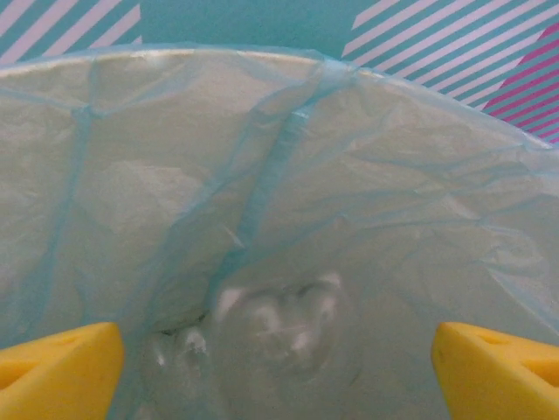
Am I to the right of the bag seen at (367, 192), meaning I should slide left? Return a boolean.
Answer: False
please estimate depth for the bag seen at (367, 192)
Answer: Roughly 14.5 centimetres.
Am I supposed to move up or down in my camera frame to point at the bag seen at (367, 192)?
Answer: Up.
